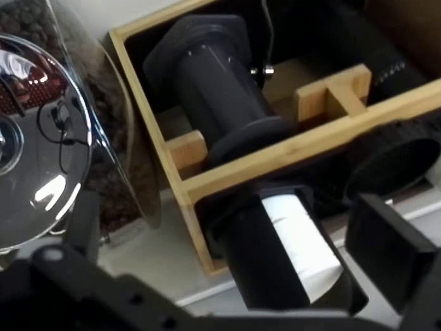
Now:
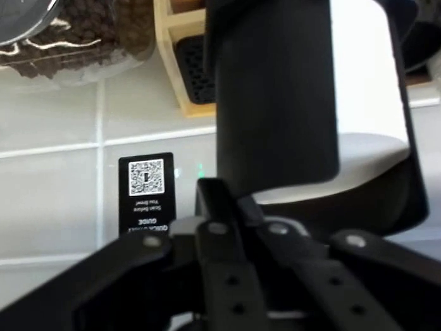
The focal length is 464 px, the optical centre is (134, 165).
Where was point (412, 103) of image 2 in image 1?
[419, 213]
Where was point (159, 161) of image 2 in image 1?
hidden
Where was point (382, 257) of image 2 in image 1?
on the gripper
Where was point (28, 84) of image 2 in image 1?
hidden
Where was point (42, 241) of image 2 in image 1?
out of view
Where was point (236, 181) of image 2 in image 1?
moved
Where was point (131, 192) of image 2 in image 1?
out of view
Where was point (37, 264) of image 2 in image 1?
out of view
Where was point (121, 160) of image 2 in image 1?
out of view
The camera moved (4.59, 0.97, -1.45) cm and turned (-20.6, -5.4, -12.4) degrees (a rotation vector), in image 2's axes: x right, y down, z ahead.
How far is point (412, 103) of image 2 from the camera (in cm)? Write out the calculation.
In image 1: (419, 213)
Lens distortion: small
Corrected for the turn = (419, 213) rotated by (20.6, 5.4, 12.4) degrees = (484, 113)
Shift in x = 484 - 412 = 72 px
Pixels from centre = 484 - 134 = 350 px
Depth = (focal length * move right - pixels from centre * move ahead) / shift = (464 * 4.59 - 350 * (-1.45)) / 72 = (2129.76 - (-507.5)) / 72 = 2637.26 / 72 = 36.6 cm
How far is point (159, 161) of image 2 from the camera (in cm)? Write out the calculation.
In image 1: hidden, so can't triangulate
Estimated depth ~ 41.3 cm
